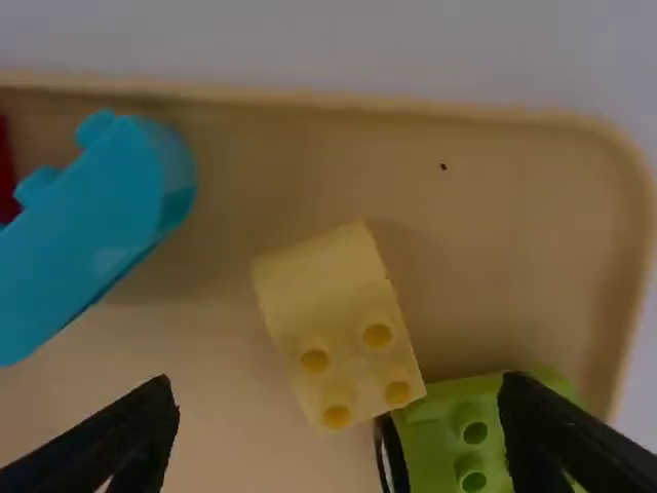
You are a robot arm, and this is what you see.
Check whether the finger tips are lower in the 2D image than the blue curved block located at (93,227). yes
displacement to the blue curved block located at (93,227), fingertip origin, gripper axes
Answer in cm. 4.7 to the left / 4.3 up / 0.1 forward
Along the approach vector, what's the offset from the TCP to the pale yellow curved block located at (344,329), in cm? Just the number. 1.2
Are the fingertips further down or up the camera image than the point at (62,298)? down
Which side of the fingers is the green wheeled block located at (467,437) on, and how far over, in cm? 3.6 to the right
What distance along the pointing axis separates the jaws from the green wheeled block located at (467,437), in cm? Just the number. 0.8
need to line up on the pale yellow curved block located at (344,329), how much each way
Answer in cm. 0.1 to the right / 1.0 up
